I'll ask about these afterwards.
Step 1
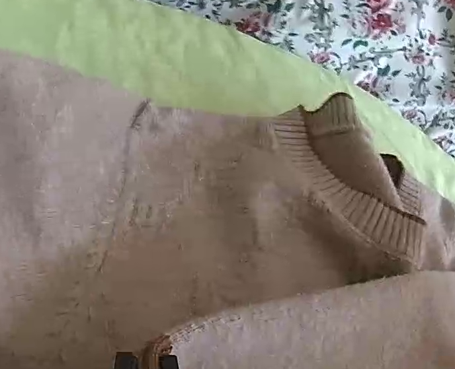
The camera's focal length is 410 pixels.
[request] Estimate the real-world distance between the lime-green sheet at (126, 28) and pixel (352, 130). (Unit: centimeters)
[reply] 17.9cm
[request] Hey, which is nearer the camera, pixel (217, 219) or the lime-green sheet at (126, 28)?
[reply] Pixel (217, 219)
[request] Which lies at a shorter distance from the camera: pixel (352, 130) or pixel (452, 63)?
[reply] Pixel (352, 130)
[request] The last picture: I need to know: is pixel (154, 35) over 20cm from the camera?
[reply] Yes
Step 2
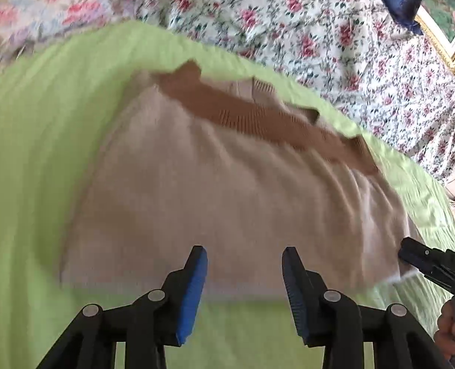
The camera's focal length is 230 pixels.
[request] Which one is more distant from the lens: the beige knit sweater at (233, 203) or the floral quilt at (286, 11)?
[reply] The floral quilt
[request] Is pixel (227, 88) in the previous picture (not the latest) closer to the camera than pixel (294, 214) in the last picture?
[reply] No
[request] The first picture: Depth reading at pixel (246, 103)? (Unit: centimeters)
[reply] 29.6cm
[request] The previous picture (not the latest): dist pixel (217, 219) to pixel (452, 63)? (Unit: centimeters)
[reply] 37.8cm
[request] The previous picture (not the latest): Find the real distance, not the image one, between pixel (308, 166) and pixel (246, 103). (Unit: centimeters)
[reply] 7.7cm
